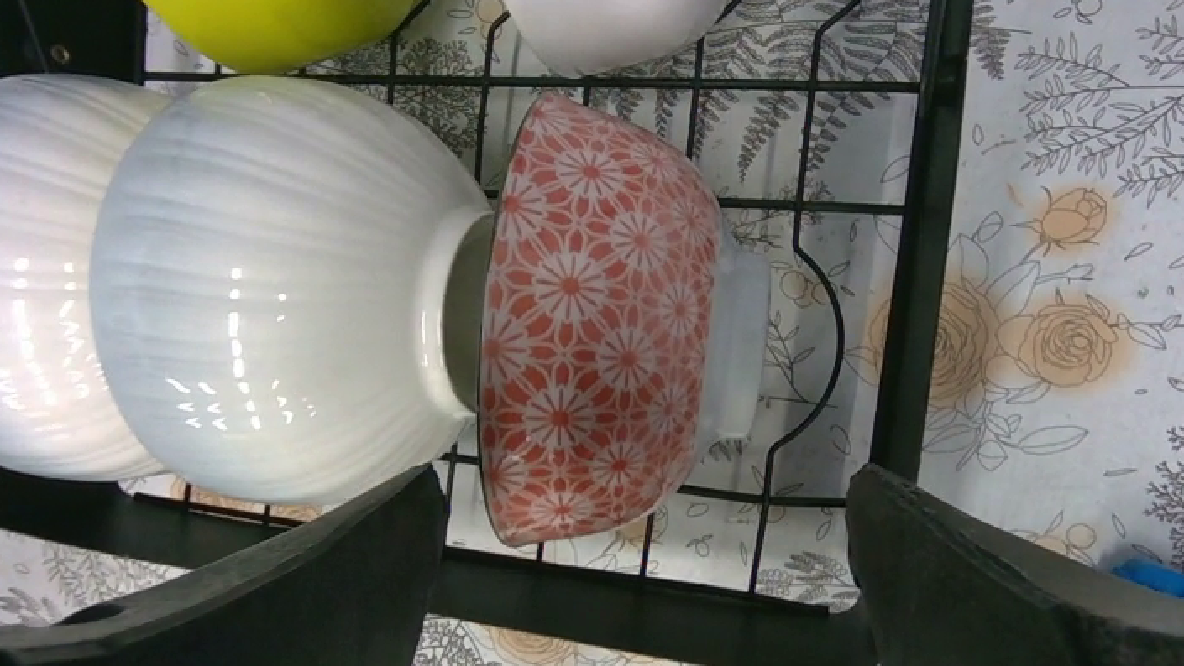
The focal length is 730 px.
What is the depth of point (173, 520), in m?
0.260
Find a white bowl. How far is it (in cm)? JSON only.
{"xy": [29, 136], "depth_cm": 17.2}
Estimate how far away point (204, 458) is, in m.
0.168
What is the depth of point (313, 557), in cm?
9.4
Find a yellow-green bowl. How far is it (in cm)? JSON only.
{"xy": [266, 27], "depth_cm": 19.9}
